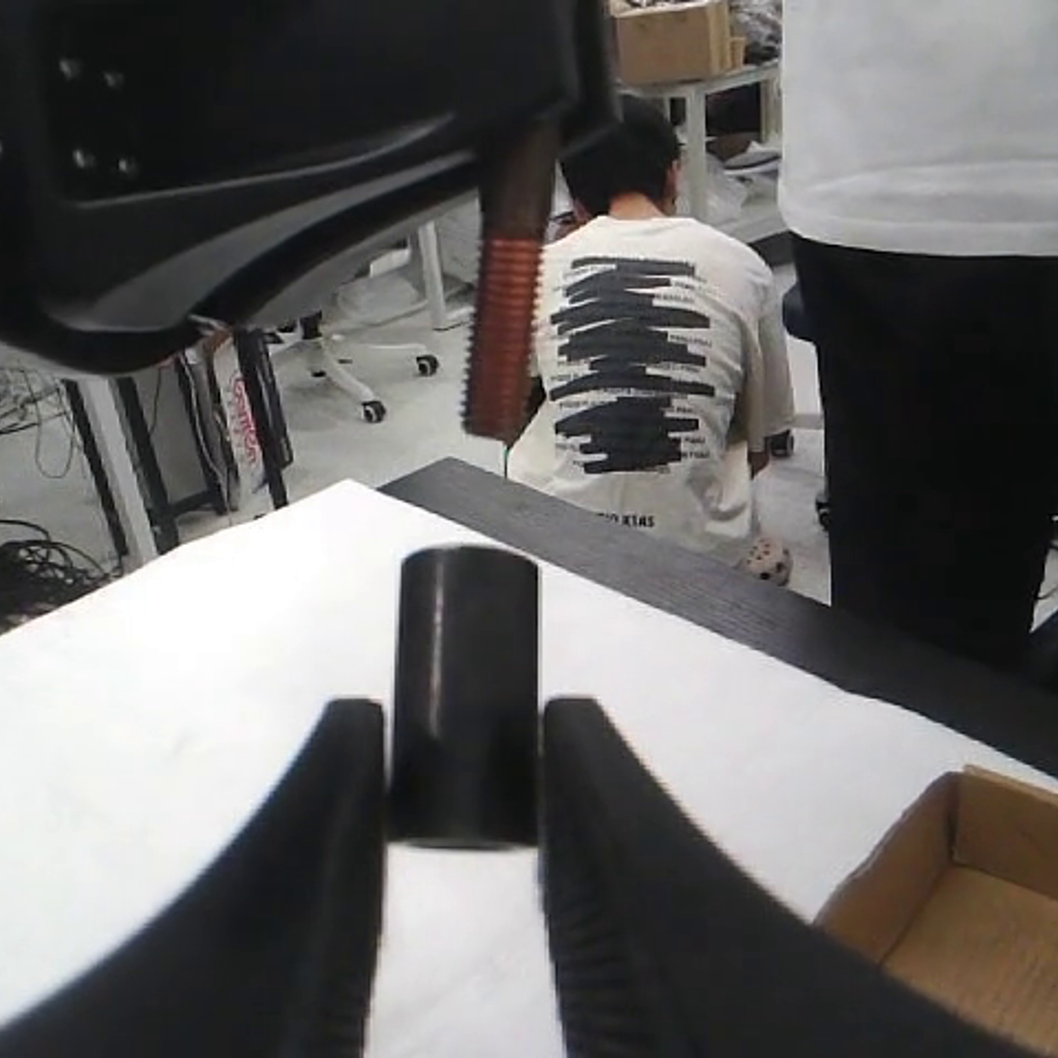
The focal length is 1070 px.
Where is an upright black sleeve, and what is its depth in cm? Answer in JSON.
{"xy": [466, 695], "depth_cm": 11.5}
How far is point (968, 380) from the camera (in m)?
0.648
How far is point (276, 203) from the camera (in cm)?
13.7
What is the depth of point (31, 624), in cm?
67.7
